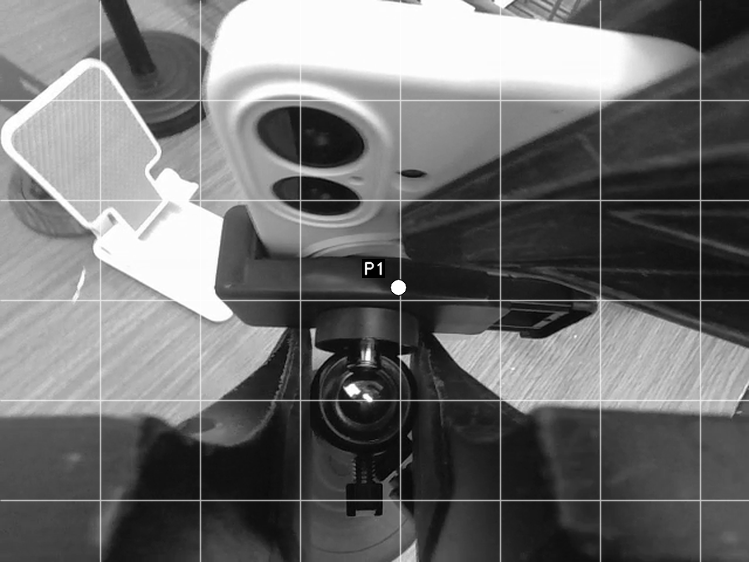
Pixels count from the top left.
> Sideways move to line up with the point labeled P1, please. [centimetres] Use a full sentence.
The sideways correction needed to align the end effector with the point labeled P1 is 0.8 cm to the right.
